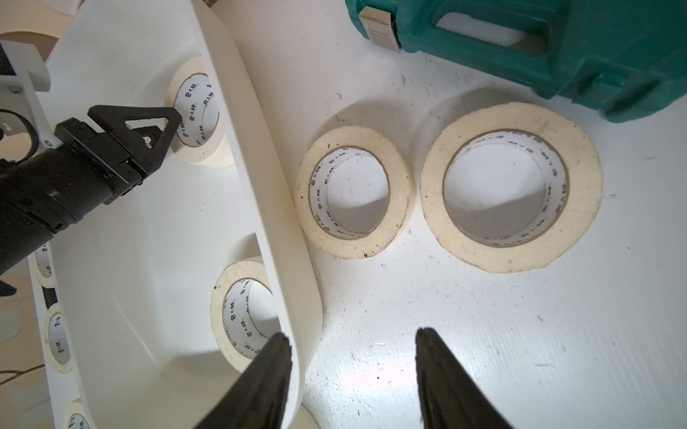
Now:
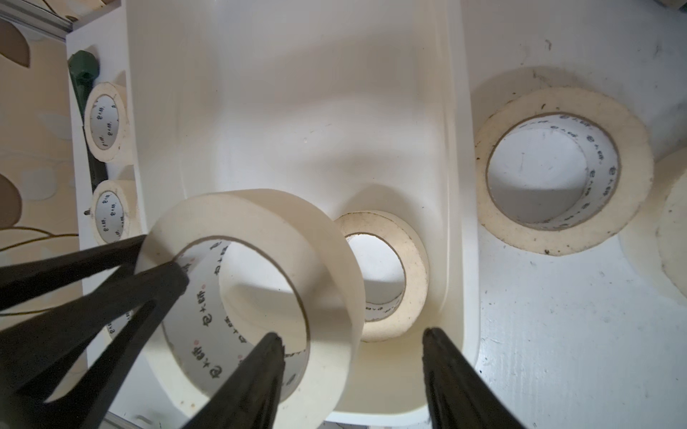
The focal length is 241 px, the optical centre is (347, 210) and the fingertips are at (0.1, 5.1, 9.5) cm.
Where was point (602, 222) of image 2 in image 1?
[390, 219]
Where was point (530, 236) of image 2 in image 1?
[352, 246]
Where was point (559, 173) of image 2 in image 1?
[376, 187]
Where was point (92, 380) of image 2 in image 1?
out of view
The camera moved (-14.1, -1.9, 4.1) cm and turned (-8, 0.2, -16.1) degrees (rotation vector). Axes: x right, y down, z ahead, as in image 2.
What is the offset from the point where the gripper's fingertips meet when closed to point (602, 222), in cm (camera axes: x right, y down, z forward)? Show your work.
Same point in image 1: (390, 219)
Lens distortion: small
With the camera's turn undone = (390, 219) rotated by (8, -0.2, 16.1) degrees = (390, 197)
Parallax in x = 390 - 602 = -212 px
Pixels from centre = 390 - 347 = 43 px
Depth = (focal length * move right - pixels from centre * move ahead) / parallax = (241 * (-14.1) - 43 * 4.1) / (-212) = (-3398.1 - 176.3) / (-212) = -3574.4 / (-212) = 16.9 cm
Right of the camera = (x - centre x) * depth / focal length = (602 - 347) * 16.9 / 241 = 17.9 cm
Down from the camera = (y - centre y) * depth / focal length = (222 - 210) * 16.9 / 241 = 0.8 cm
From the fingertips = (right, down, depth) - fingertips = (17.9, 0.8, 16.9) - (0.1, 5.1, 9.5) = (17.8, -4.3, 7.4) cm
Would closing now pinch that exact spot? no
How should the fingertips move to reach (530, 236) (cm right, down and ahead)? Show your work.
Same point in image 1: (352, 246)
Lens distortion: small
With the camera's turn undone = (352, 246) rotated by (8, -0.2, 16.1) degrees = (346, 212)
Parallax in x = 346 - 530 = -184 px
Pixels from centre = 346 - 347 = -1 px
Depth = (focal length * move right - pixels from centre * move ahead) / parallax = (241 * (-14.1) - (-1) * 4.1) / (-184) = (-3398.1 - (-4.1)) / (-184) = -3394 / (-184) = 18.4 cm
Right of the camera = (x - centre x) * depth / focal length = (530 - 347) * 18.4 / 241 = 14.0 cm
Down from the camera = (y - centre y) * depth / focal length = (236 - 210) * 18.4 / 241 = 2.0 cm
From the fingertips = (right, down, depth) - fingertips = (14.0, 2.0, 18.4) - (0.1, 5.1, 9.5) = (13.9, -3.1, 8.9) cm
Would closing now pinch that exact spot? no
